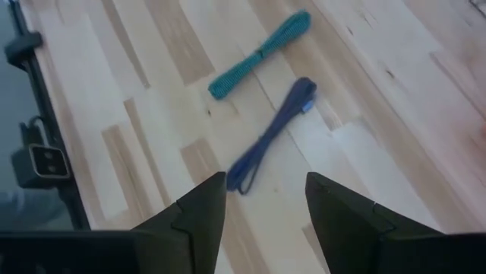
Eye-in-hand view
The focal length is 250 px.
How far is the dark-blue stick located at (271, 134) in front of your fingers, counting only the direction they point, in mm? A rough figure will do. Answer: 187
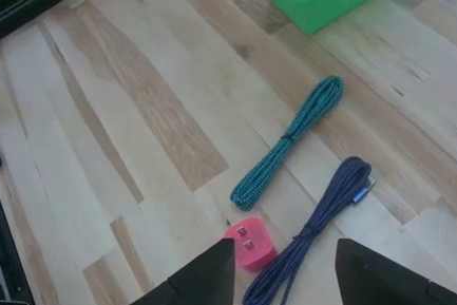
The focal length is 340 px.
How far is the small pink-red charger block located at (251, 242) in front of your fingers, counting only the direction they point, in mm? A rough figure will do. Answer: 144
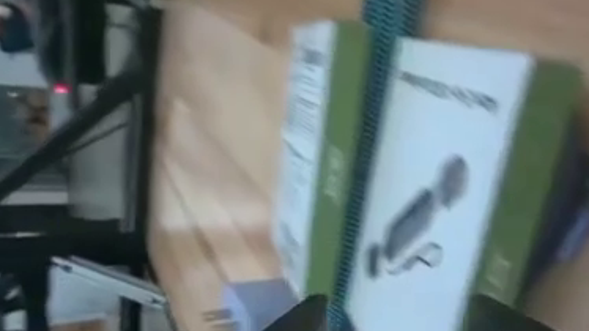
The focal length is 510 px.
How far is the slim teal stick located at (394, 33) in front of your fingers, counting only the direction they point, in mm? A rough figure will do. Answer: 118
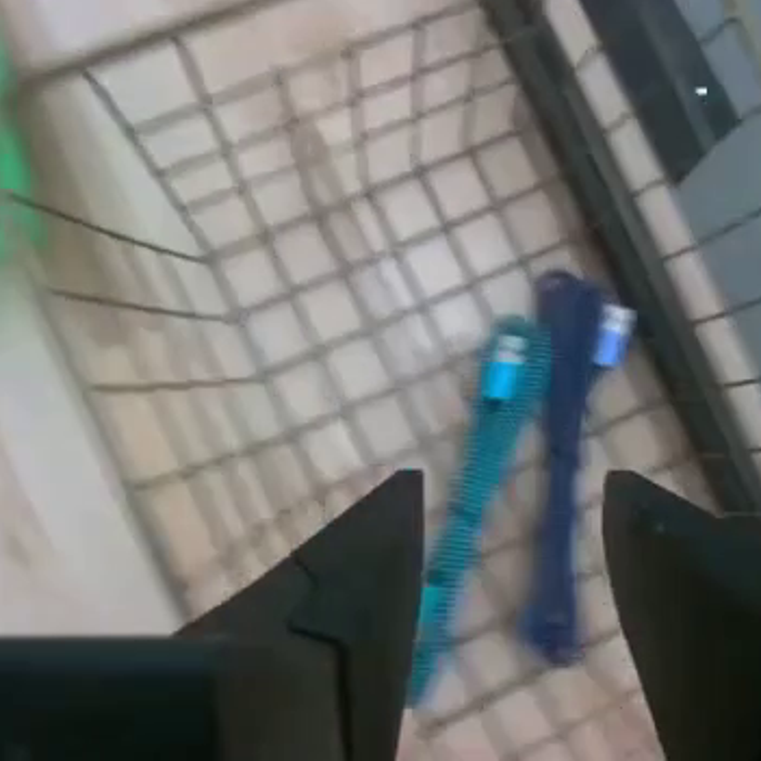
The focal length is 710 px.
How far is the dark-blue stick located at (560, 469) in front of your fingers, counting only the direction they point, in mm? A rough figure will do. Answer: 184
